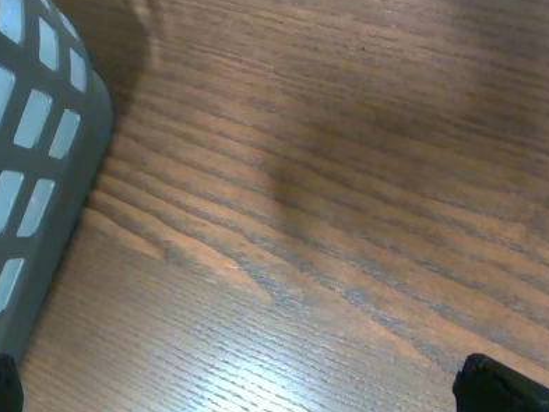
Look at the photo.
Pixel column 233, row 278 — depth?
214 mm
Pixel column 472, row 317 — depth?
198 mm
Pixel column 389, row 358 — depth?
201 mm
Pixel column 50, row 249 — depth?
205 mm
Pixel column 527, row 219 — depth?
201 mm
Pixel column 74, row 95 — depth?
179 mm
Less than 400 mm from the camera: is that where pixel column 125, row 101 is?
yep
